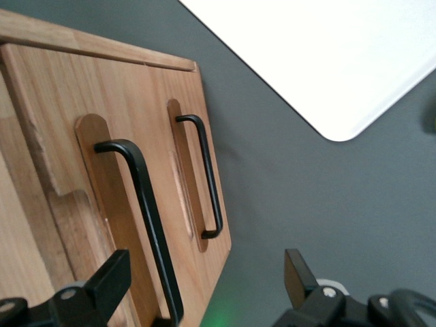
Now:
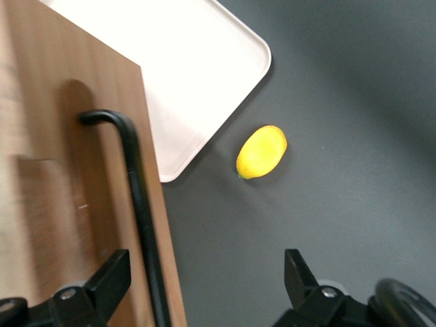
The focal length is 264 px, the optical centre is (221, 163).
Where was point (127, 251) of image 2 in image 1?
on the gripper
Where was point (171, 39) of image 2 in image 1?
out of view
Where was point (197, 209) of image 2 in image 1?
[370, 169]
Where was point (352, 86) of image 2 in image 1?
out of view
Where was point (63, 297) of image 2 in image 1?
on the gripper
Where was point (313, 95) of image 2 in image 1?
out of view
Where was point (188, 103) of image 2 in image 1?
[378, 51]
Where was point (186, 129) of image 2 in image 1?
[371, 82]
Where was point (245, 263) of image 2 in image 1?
[417, 224]
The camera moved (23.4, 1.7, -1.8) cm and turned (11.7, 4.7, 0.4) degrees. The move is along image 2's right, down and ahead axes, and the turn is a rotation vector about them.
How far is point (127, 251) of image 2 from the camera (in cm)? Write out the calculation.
Match in image 1: it moves with the camera, so can't triangulate
Estimated depth ≈ 13.7 cm
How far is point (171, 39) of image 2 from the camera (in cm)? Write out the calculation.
Match in image 1: out of view, so can't triangulate
Estimated depth ≈ 40.8 cm
